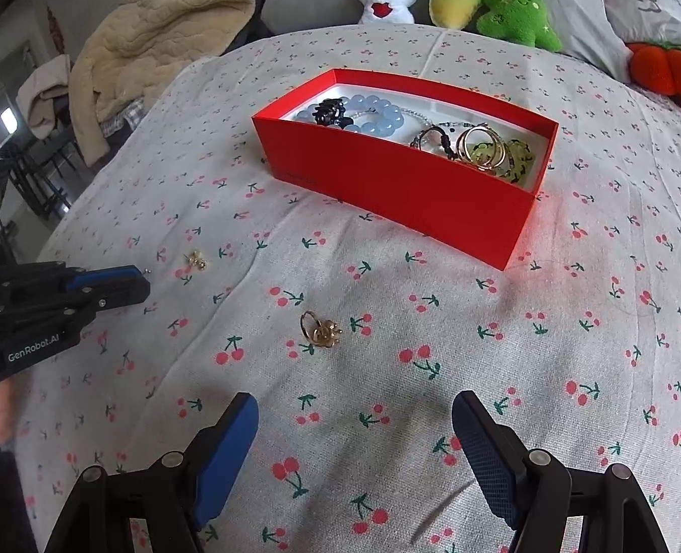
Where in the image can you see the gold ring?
(320, 332)

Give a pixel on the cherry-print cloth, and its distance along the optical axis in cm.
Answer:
(606,313), 11.8 cm

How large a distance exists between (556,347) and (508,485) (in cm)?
8.4

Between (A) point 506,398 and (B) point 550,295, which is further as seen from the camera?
(B) point 550,295

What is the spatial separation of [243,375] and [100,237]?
0.24 meters

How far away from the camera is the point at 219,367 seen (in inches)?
5.48

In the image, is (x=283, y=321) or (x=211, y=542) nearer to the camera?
(x=211, y=542)

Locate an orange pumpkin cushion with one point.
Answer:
(677, 71)

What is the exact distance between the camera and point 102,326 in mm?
170

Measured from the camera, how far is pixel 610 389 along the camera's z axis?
95 mm

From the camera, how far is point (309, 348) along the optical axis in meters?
0.14

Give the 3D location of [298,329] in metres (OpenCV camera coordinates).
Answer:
(-0.021, 0.025, 0.148)

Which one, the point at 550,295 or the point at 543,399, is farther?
the point at 550,295

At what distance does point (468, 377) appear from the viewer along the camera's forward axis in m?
0.12

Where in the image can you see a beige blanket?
(163, 45)

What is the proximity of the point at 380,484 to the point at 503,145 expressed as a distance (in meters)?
0.19

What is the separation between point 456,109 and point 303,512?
0.24 meters

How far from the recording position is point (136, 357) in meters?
0.15

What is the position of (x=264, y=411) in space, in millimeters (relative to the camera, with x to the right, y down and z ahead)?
(-34, 58, 123)

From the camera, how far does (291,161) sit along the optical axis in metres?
0.20

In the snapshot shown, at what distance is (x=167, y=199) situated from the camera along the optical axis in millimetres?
237
